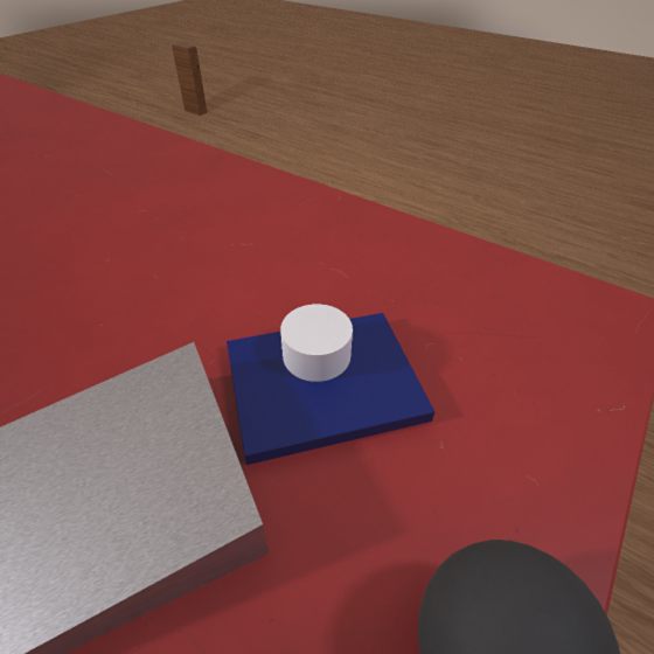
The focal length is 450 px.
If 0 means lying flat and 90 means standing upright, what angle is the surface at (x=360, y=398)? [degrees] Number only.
0
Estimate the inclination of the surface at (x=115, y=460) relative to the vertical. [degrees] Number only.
81
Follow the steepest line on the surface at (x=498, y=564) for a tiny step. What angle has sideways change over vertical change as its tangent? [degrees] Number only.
53
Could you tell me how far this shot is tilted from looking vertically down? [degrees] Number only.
45
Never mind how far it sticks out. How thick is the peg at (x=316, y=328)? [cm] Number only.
4
